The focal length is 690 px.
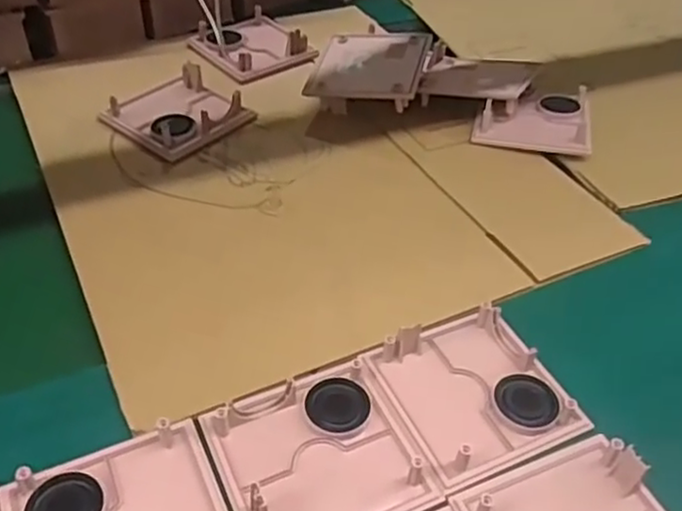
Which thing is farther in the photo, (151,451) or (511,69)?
(511,69)

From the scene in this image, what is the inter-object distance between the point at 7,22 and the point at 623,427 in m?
0.69

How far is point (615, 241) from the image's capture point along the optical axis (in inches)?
21.47

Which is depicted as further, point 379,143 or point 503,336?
point 379,143

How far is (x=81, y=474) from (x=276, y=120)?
39.3 cm

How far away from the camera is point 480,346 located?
0.46m

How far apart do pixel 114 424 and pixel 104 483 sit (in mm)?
42

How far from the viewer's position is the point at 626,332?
567 mm

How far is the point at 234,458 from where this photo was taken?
1.292 feet

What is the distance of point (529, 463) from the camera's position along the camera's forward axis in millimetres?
399

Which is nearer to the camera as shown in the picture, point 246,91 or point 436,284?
point 436,284

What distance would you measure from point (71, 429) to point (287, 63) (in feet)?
1.53

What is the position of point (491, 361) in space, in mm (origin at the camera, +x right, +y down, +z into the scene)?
(98, 69, 451)

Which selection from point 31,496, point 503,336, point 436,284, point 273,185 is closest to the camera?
point 31,496

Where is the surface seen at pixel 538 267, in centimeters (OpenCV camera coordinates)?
(15.0, 0.9, 52.3)

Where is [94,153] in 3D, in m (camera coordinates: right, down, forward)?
(-0.220, -0.091, 0.617)

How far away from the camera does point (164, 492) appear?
0.38m

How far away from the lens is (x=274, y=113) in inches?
26.52

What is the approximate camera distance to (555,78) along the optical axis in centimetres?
70.2

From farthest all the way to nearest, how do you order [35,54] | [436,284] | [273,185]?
[35,54], [273,185], [436,284]

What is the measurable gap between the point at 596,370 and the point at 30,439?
430 mm

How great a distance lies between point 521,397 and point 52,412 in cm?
28.5

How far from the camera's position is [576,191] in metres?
0.59
